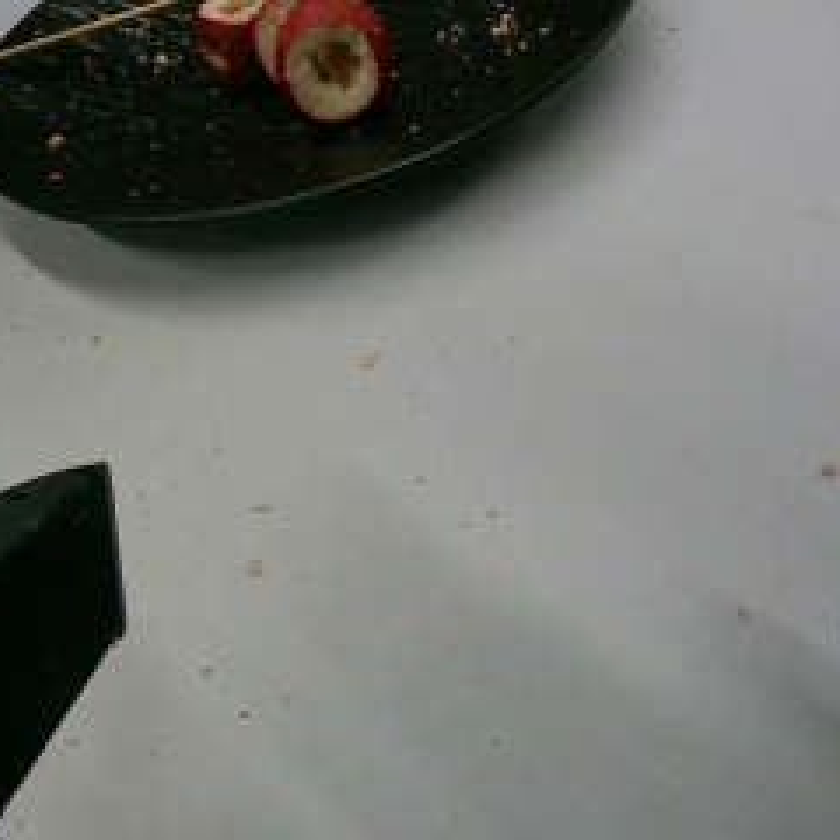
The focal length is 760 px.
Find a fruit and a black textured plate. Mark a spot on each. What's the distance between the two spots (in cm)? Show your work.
Fruit: at (330, 75), depth ≈ 20.1 cm
Black textured plate: at (113, 141), depth ≈ 21.7 cm
Difference across the image ≈ 6.5 cm
Depth difference = 21.7 − 20.1 = 1.6 cm
Straight-line distance = √(difference across the image² + depth difference²) = √(6.5² + 1.6²) = 6.7 cm
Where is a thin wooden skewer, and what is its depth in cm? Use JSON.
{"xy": [36, 43], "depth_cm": 24.8}
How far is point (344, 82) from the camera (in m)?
0.201
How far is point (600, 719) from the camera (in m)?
0.113
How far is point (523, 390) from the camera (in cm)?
15.3
